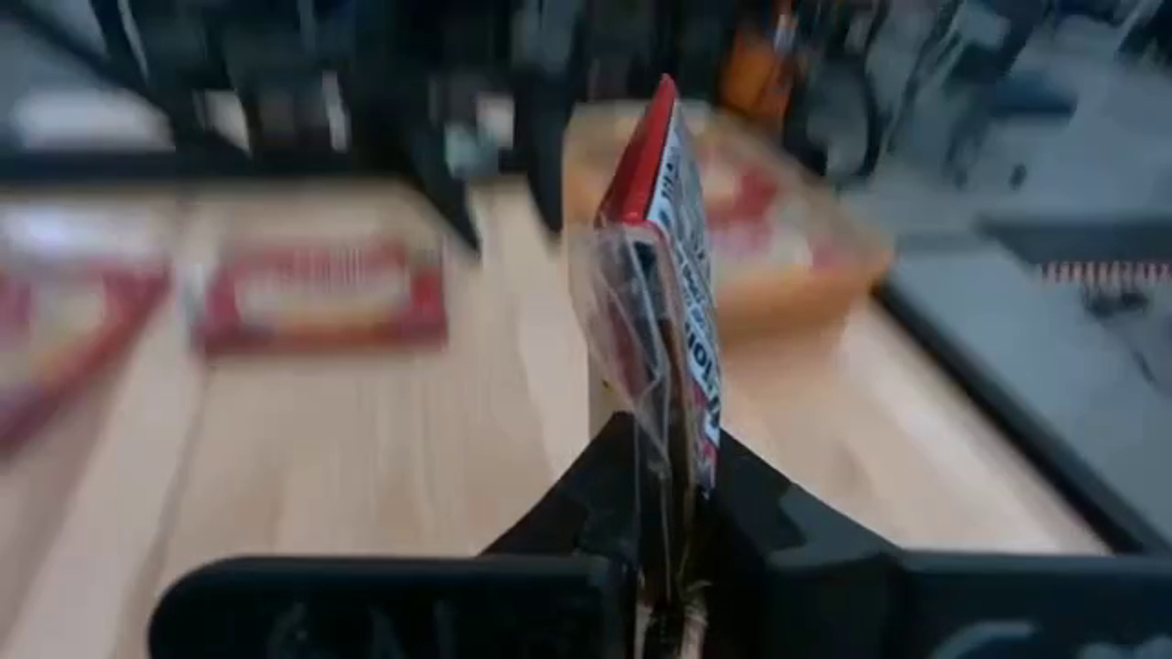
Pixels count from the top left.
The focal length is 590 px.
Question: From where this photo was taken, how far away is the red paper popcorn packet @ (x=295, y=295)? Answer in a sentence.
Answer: From the viewpoint of this photo, the red paper popcorn packet @ (x=295, y=295) is 39.0 cm away.

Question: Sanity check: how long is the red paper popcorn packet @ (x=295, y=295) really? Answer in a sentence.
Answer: Measured end to end, the red paper popcorn packet @ (x=295, y=295) is approximately 15.5 cm.

